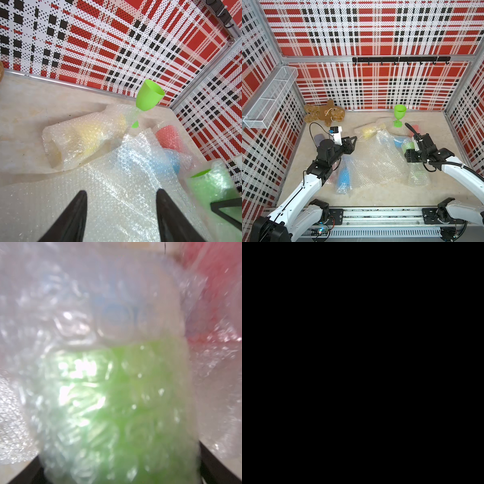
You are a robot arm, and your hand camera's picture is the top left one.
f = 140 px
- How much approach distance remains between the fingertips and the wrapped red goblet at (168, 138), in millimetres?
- I'd say 352 mm.
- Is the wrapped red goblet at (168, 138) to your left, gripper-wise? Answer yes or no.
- No
